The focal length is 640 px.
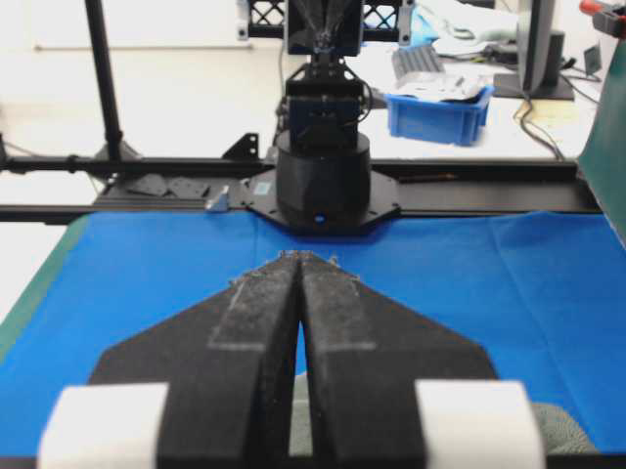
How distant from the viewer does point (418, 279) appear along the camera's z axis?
67.2 cm

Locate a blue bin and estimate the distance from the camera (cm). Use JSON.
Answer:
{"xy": [435, 112], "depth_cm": 106.8}

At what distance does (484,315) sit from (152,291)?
33.2 centimetres

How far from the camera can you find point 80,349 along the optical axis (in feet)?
1.853

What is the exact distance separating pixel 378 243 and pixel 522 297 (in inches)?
6.77

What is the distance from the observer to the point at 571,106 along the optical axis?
1.269 metres

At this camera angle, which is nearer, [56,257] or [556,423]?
[556,423]

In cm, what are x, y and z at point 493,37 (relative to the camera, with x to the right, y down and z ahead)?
(47.5, -53.1, 163.6)

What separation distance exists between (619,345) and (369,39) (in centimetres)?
38.3

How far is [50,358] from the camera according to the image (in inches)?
21.77

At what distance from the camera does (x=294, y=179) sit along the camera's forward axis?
728 mm

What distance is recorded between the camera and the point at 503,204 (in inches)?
32.74

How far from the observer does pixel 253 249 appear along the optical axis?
720mm

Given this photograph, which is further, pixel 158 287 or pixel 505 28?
pixel 505 28

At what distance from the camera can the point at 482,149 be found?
1.048m

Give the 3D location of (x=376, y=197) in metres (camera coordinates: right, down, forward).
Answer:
(0.083, -0.057, 0.788)

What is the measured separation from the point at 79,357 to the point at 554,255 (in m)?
0.513
